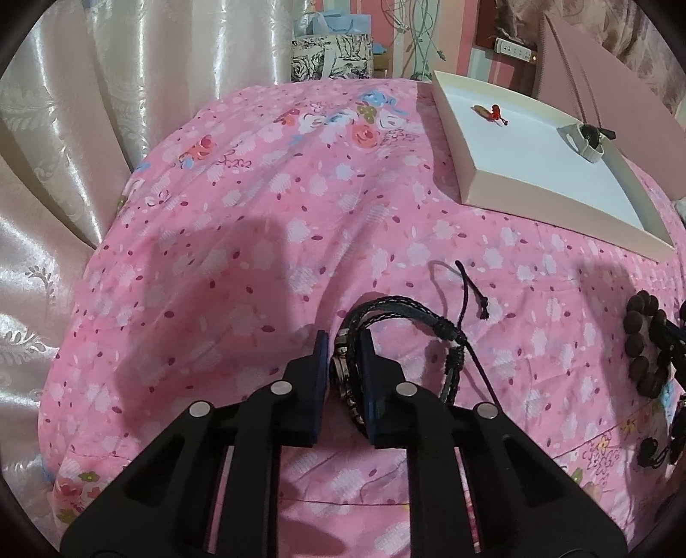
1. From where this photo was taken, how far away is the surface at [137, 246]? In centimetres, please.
Roughly 15.5 cm.
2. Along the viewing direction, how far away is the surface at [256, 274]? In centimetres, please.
That's 14.3 cm.
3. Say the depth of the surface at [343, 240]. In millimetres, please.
That's 154 mm.
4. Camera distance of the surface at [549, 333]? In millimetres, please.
123 mm.
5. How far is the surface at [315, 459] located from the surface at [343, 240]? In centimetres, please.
Looks like 11.8 cm.
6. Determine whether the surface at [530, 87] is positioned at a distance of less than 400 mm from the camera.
No
